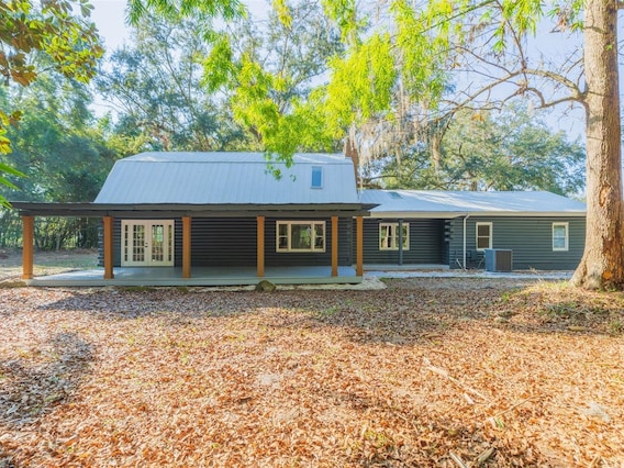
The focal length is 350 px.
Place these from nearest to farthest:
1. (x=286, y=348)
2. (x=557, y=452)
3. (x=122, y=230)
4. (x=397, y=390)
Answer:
1. (x=557, y=452)
2. (x=397, y=390)
3. (x=286, y=348)
4. (x=122, y=230)

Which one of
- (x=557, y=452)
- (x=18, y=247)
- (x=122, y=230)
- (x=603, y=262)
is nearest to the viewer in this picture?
(x=557, y=452)

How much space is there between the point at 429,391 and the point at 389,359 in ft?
2.71

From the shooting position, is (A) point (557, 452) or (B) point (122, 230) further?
(B) point (122, 230)

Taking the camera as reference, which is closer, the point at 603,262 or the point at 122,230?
the point at 603,262

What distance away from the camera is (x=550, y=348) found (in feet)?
13.9

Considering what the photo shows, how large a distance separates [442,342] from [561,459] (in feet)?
7.70

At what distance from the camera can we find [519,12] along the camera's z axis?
505 centimetres

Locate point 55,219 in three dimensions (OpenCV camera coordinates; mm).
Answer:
(-16000, -929, 22805)

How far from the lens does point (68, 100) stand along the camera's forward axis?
21155mm

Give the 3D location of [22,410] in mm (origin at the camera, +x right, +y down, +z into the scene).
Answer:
(-2387, 1458, 3026)

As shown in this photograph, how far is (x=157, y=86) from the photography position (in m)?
24.3

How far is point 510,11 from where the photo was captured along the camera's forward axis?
16.7 feet

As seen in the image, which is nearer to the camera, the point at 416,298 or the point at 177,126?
the point at 416,298

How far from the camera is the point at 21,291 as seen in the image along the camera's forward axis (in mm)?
8888

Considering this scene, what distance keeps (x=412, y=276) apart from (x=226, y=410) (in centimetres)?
972

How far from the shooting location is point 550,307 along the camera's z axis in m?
5.60

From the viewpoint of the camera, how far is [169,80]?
24.7 metres

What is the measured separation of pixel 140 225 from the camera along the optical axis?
12578 millimetres

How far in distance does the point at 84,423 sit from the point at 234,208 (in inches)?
278

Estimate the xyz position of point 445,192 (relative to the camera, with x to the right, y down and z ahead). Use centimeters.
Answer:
(644, -198, 1670)

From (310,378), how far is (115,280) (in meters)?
8.01

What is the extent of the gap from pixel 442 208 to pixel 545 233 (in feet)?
14.4
